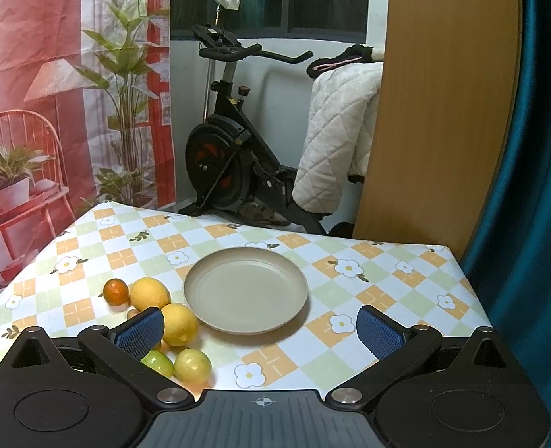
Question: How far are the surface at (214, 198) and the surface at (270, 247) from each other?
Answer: 105.5 cm.

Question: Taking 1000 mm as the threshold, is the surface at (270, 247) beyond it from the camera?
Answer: No.

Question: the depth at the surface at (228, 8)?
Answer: 141.7 cm.

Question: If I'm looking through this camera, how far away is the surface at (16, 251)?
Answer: 75.7 cm.

